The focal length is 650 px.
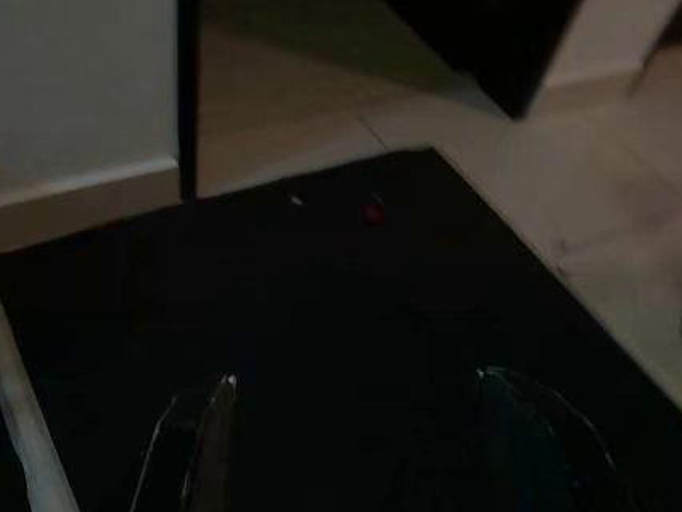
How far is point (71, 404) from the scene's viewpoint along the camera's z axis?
79.4cm

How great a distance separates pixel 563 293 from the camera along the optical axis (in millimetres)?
1091

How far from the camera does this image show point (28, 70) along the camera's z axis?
0.810 meters

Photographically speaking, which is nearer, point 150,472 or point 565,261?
point 150,472

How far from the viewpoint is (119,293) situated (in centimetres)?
90.9

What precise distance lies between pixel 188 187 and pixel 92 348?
0.326 m

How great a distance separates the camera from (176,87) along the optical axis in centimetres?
92.9

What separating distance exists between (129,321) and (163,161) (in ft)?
0.838

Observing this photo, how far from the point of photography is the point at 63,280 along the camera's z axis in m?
0.902

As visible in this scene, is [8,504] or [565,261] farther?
[565,261]

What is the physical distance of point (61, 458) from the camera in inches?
29.58

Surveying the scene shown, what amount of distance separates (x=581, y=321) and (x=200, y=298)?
1.968 feet

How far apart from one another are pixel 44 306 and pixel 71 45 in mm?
341

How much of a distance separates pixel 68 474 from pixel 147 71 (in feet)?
1.737

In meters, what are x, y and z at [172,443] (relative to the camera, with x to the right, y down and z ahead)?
(-0.021, 0.023, 0.080)

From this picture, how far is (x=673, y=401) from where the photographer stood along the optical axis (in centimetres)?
98.9

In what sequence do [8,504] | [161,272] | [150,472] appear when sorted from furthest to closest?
[161,272], [8,504], [150,472]

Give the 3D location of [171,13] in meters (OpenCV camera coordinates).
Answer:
(-0.222, -0.314, 0.862)

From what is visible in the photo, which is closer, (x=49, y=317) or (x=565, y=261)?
(x=49, y=317)

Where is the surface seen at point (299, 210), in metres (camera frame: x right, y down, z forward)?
(-0.069, -0.075, 1.091)

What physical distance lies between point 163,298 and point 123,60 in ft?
1.059

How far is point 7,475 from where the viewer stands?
724 millimetres

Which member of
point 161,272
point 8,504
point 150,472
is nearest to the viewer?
point 150,472
